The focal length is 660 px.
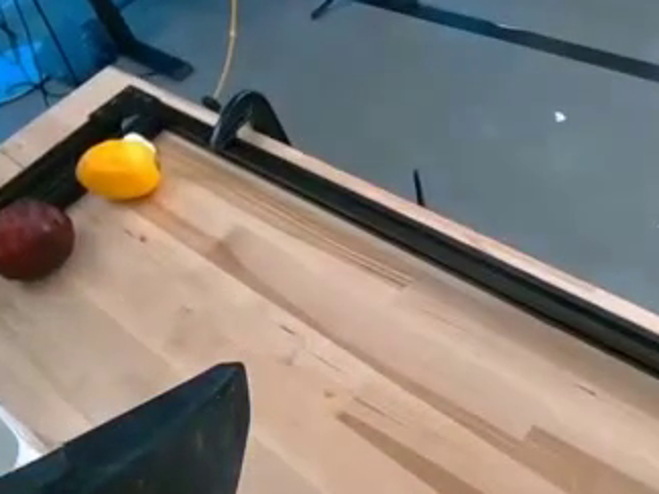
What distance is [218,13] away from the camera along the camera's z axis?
2803mm

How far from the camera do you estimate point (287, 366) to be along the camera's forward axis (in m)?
0.50

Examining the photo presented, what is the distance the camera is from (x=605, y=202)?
1.57m

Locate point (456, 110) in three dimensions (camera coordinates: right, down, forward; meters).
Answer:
(0.388, -0.411, 1.980)

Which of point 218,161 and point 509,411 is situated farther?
point 218,161

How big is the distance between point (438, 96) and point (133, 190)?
1.53 metres

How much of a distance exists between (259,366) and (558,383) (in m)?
0.22

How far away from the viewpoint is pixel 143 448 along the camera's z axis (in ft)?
0.25

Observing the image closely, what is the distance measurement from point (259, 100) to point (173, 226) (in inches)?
6.11

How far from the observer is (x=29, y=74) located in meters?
2.84

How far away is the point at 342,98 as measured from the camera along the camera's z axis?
2194 millimetres

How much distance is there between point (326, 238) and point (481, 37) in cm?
182.0

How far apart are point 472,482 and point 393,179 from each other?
4.967ft

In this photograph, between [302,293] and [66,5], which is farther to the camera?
[66,5]

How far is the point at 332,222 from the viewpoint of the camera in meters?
0.59

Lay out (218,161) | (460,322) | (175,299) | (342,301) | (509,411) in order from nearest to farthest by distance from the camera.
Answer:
(509,411) → (460,322) → (342,301) → (175,299) → (218,161)

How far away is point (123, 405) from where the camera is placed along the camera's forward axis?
0.53m

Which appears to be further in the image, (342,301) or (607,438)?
(342,301)

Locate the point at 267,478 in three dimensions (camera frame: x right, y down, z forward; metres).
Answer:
(-0.040, 0.155, 0.446)

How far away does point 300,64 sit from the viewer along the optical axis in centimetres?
240.9

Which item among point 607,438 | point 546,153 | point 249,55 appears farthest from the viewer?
point 249,55

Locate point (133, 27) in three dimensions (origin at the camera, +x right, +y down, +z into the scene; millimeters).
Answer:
(-795, -909, 2938)

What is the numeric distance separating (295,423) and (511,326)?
167mm
